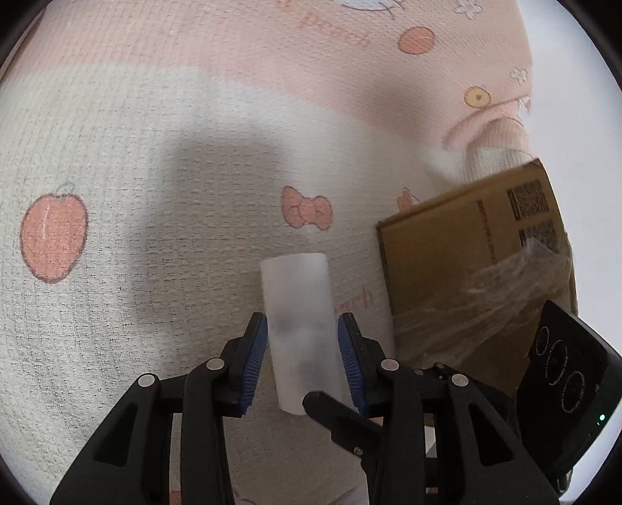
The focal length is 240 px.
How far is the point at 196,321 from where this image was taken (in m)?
0.145

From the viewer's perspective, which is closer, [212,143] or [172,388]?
[172,388]

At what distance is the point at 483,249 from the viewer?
16.5 cm

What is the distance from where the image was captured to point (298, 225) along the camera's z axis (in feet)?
0.685

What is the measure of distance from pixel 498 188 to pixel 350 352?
7.36 inches

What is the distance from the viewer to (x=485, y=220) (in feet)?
0.532

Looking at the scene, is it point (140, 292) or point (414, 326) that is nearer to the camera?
point (140, 292)

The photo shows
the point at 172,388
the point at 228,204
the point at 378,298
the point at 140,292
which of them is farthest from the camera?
the point at 378,298

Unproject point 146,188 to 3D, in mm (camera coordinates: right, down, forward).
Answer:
(-114, -51, 138)

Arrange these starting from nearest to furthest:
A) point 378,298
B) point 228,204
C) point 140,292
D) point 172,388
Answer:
point 172,388 → point 140,292 → point 228,204 → point 378,298

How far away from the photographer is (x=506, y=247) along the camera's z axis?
0.481 ft

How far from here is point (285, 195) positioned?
8.16 inches

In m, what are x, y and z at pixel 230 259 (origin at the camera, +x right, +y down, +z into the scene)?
(-0.055, 0.000, 0.168)

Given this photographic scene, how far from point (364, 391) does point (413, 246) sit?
0.629 ft

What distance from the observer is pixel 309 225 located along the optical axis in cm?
21.6

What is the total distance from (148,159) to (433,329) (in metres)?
0.290

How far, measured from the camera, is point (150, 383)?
6.3cm

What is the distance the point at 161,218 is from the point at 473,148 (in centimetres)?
57.1

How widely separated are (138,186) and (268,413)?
19.6 cm

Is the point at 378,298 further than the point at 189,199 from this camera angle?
Yes

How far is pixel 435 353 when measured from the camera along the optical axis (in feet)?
0.654

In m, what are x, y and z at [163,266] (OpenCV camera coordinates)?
(-0.094, 0.004, 0.139)

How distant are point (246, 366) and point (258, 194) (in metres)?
0.147
